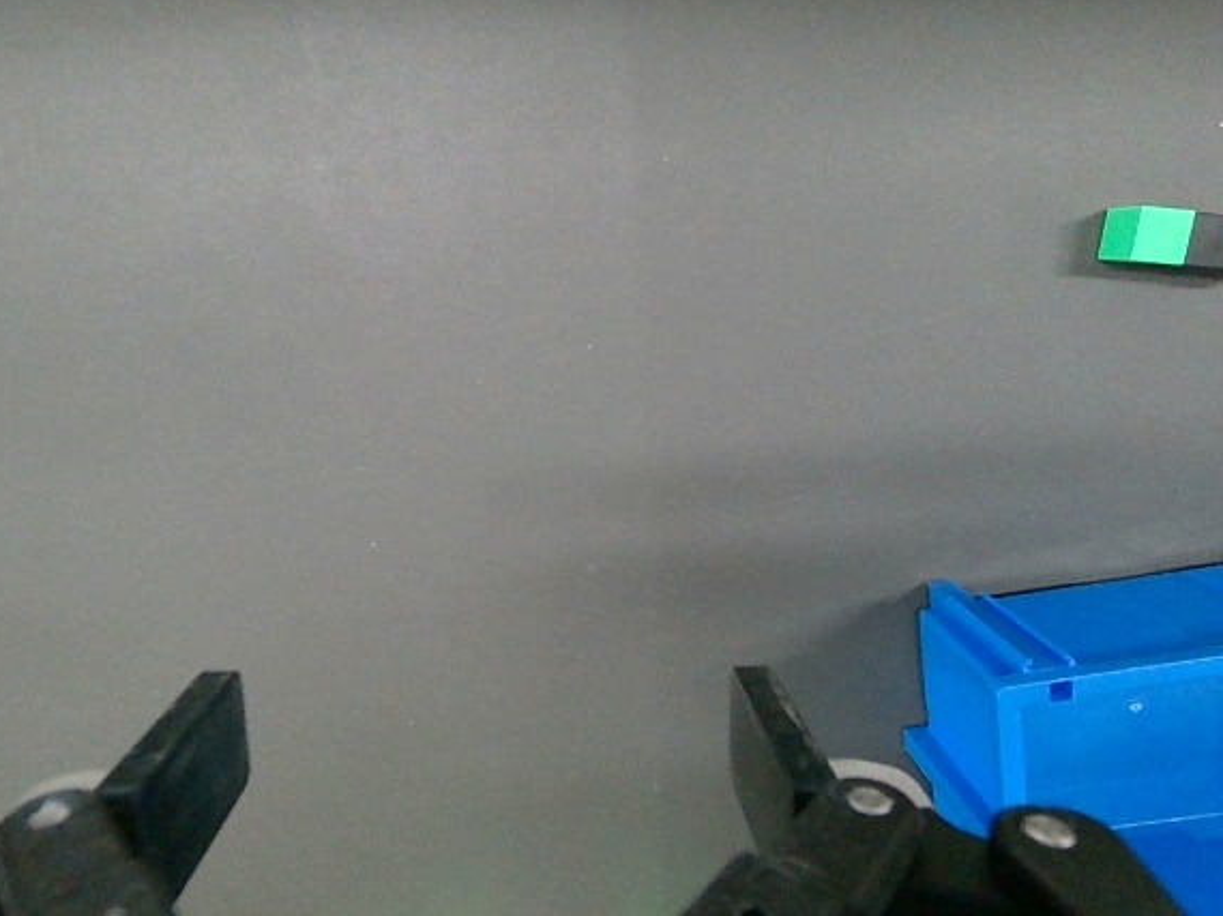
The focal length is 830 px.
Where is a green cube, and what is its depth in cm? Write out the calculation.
Location: (1144, 234)
Endpoints: (1145, 261), (1149, 206)
Span in pixels = sqrt((1149 - 1145)**2 + (261 - 206)**2) = 55 px
Physical span ~ 3.5 cm
Depth = focal length * physical span / span in pixels = 830 * 3.5 / 55 = 52.8 cm
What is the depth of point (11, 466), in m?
0.59
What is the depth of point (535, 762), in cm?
63.4
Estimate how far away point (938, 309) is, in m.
0.57
